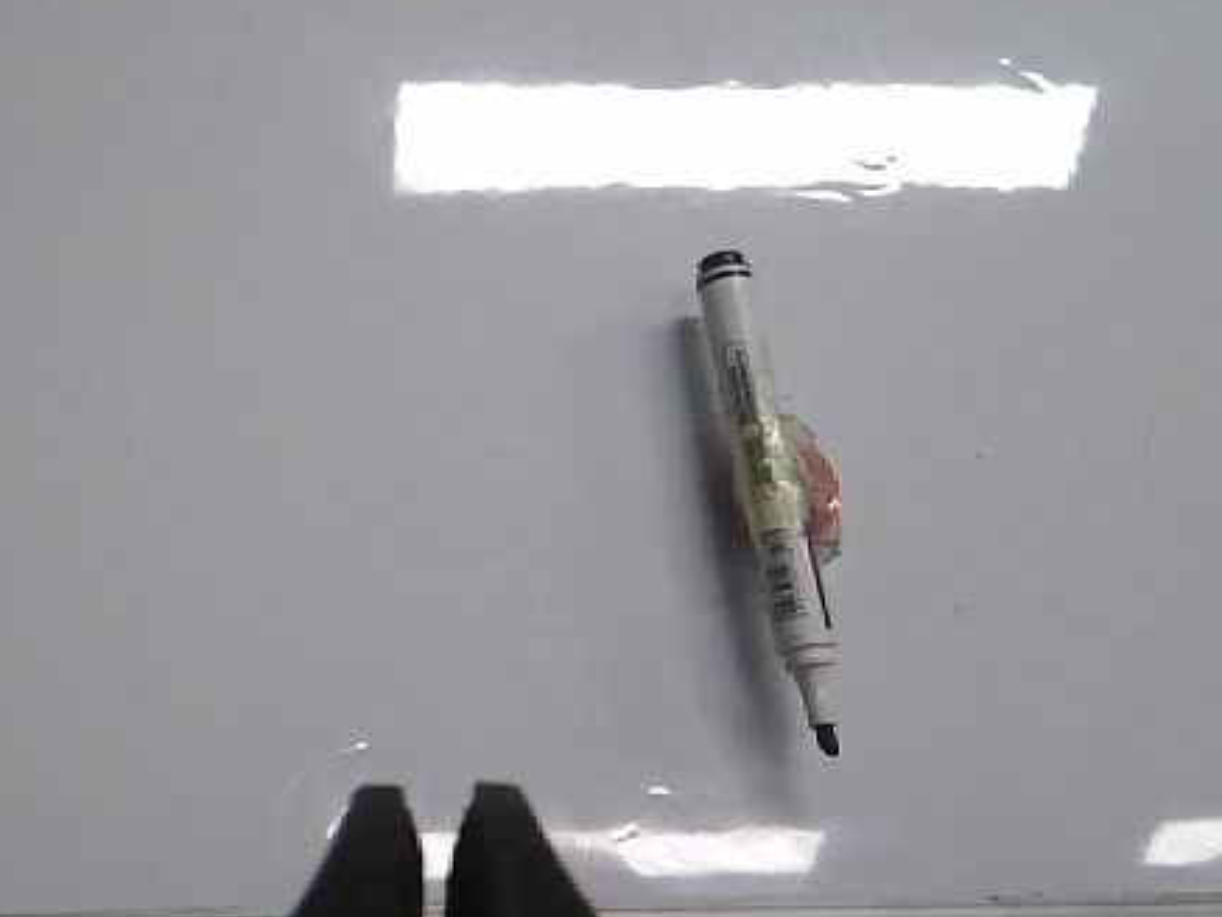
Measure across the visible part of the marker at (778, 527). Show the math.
True size ≈ 13.6 cm
Edge pixels: (717, 251), (829, 754)
Size in the image = sqrt((829 - 717)^2 + (754 - 251)^2) = 515 px
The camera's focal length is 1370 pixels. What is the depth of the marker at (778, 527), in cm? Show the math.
Distance = focal length * true size / size in the image = 1370 * 13.6 / 515 = 36.2 cm
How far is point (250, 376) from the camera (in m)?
0.375
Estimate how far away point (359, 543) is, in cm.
36.3
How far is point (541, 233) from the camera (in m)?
0.400
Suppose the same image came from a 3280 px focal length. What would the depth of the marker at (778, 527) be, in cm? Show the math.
Distance = focal length * true size / size in the image = 3280 * 13.6 / 515 = 86.6 cm
